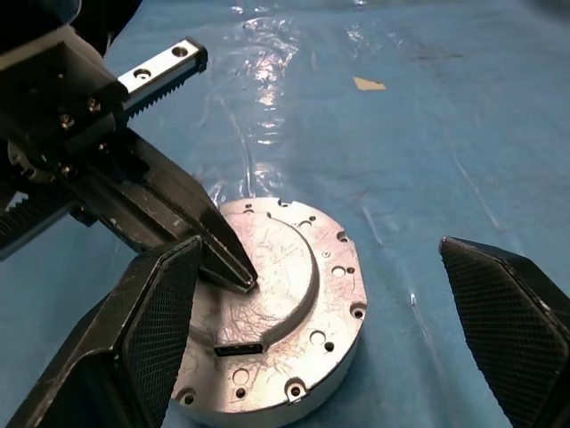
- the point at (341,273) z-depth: 0.139m
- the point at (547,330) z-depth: 0.061m
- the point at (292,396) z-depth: 0.111m
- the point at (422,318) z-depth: 0.168m
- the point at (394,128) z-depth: 0.283m
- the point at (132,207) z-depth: 0.116m
